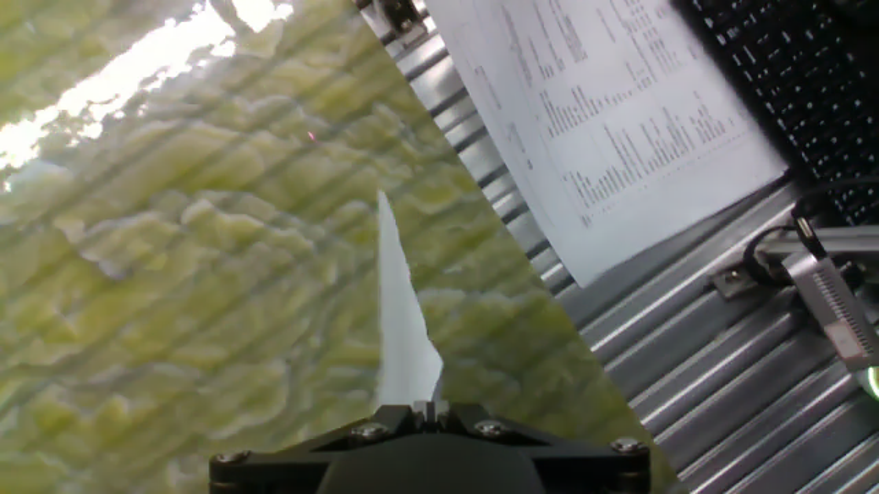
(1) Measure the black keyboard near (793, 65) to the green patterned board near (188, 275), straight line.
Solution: Around 578mm
